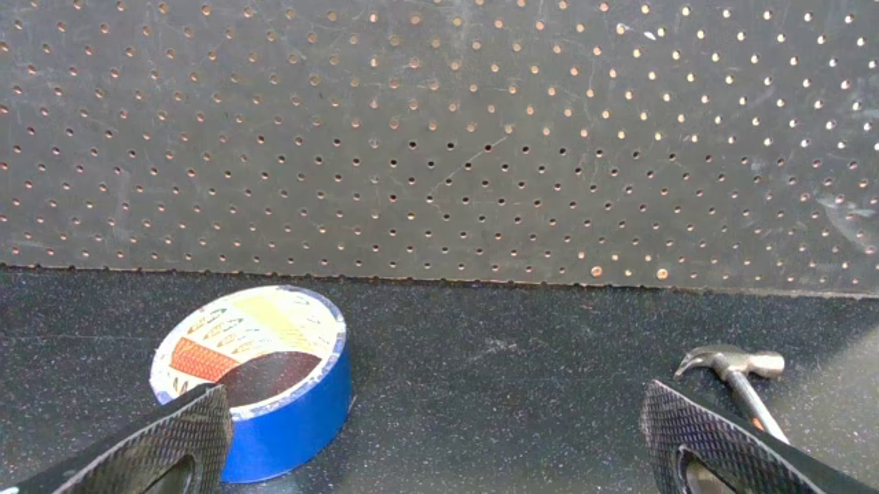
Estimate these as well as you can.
Query: Suppose someone nudged the tape roll farther from the gripper. In the camera's view, would it shift right or left?
Result: left
Query: If the image were rotated by four quarter turns, would the pegboard at (591, 143) sit on the left or right?
Result: right
Query: If the image were rotated 180 degrees, which side would the tape roll be on, left or right?
Result: right
